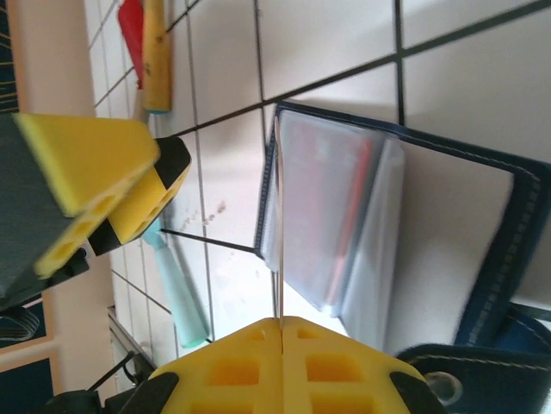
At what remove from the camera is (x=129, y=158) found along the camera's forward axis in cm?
12.2

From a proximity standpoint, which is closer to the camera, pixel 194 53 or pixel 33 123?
pixel 33 123

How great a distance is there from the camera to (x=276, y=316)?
0.768ft

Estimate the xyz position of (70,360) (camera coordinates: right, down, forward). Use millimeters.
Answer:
(-406, 297, 667)

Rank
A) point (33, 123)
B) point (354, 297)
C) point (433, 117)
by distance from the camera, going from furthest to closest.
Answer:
point (354, 297) → point (433, 117) → point (33, 123)

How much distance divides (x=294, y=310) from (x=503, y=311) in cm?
12.2

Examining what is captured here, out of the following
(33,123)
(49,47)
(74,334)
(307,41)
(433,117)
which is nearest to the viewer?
(33,123)

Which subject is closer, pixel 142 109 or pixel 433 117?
pixel 433 117

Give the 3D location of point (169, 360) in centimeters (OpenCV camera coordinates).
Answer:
(-13.4, 18.9, 42.8)

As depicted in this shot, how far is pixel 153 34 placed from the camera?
12.10 inches

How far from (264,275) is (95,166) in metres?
0.15

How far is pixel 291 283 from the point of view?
0.645ft

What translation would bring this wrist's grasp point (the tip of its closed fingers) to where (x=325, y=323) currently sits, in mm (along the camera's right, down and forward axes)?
(27, 31, 103)

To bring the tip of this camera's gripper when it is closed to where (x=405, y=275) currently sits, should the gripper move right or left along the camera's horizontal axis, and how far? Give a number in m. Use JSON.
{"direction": "right", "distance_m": 0.056}

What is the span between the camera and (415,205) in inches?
5.73

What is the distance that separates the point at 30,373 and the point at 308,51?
0.75 m

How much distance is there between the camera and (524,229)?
4.49 inches

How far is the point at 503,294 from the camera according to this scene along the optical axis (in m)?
0.12

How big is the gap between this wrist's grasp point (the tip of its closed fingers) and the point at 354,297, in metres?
0.08

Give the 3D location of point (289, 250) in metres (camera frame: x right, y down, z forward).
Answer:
(0.008, 0.023, 0.194)

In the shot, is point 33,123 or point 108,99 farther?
point 108,99

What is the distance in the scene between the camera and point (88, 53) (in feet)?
2.01

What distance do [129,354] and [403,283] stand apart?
1.718 feet

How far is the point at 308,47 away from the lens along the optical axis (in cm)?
18.5

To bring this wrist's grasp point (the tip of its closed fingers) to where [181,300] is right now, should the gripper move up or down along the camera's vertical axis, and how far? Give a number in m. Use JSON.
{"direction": "down", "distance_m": 0.053}

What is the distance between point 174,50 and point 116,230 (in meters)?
0.21

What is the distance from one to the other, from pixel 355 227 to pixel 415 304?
4.2cm
